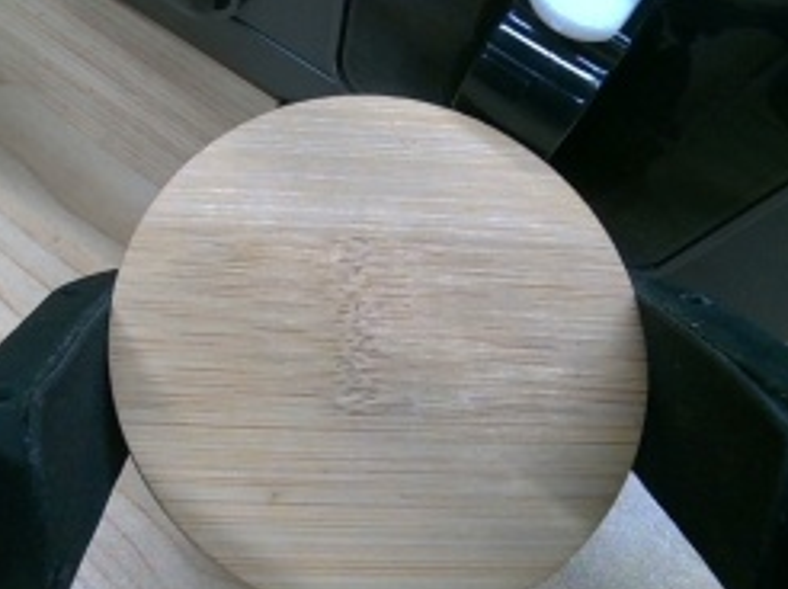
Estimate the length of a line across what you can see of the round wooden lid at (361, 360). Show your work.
Physical size: about 6.4 cm
Edges: (113, 360), (642, 360)
Size in pixels = 642 - 113 = 529 px
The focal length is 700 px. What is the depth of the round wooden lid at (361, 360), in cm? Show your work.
Depth = focal length * physical size / size in pixels = 700 * 6.4 / 529 = 8.5 cm
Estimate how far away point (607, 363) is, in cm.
8.4
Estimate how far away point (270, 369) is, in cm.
8.3
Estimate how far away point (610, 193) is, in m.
0.13
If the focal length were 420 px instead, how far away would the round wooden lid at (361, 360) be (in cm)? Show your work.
Depth = focal length * physical size / size in pixels = 420 * 6.4 / 529 = 5.1 cm
